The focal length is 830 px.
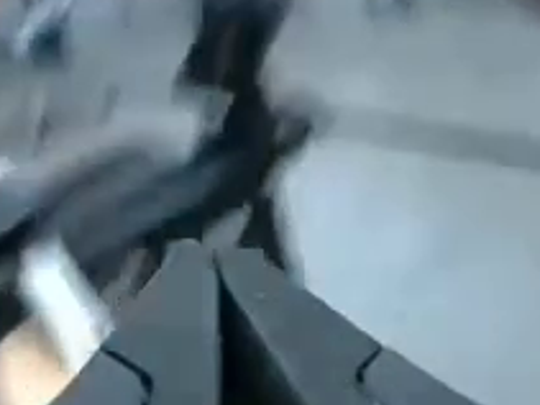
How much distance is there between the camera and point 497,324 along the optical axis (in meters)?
1.914

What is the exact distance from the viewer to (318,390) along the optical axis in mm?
71

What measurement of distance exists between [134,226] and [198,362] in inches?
22.51

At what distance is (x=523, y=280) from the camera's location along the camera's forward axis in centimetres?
201.9

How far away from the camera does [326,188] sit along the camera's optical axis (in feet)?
8.391

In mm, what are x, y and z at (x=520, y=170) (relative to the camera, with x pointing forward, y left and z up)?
(2396, -664, 94)

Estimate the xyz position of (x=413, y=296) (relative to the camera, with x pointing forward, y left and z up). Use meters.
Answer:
(2.059, -0.322, -0.214)

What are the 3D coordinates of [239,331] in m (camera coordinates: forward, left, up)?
(0.088, 0.004, -0.013)

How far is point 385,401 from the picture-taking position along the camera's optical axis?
0.069 meters

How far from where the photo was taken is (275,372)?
3.06 inches

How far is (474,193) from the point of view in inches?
92.44

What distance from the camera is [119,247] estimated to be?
625mm

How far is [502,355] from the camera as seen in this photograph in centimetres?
184.0
